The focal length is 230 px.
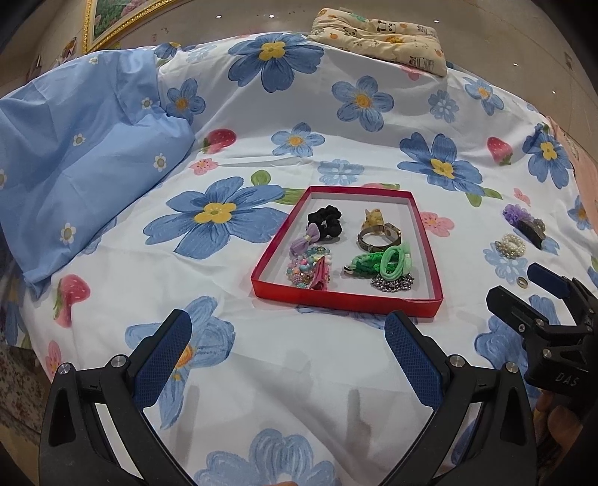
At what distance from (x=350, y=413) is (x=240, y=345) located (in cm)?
9.6

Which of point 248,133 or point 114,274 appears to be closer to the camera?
point 114,274

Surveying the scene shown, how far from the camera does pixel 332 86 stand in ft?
1.675

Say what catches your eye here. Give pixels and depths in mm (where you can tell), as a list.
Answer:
- blue pillow (74,156)
- gold ring (523,281)
- black scrunchie (324,220): 376 mm
- shallow red tray (347,300): 221 mm
- pearl bracelet (510,245)

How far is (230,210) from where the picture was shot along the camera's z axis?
429 mm

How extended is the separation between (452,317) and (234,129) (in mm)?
696

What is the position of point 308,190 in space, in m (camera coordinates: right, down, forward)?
(0.040, -0.112, 0.453)

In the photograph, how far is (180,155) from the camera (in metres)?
0.601

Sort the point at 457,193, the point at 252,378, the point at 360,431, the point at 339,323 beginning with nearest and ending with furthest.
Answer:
1. the point at 360,431
2. the point at 252,378
3. the point at 339,323
4. the point at 457,193

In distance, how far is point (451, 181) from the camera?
467mm

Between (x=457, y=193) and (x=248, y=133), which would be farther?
(x=248, y=133)

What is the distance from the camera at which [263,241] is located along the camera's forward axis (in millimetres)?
347

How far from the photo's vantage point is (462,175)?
498 mm

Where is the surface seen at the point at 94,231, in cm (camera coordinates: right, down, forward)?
(-41.9, -3.2, 36.8)

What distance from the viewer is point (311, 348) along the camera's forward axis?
6.40 inches

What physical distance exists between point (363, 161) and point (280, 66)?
0.357 m

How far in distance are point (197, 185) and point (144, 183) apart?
14.6 centimetres

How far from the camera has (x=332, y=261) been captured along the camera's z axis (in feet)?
0.998
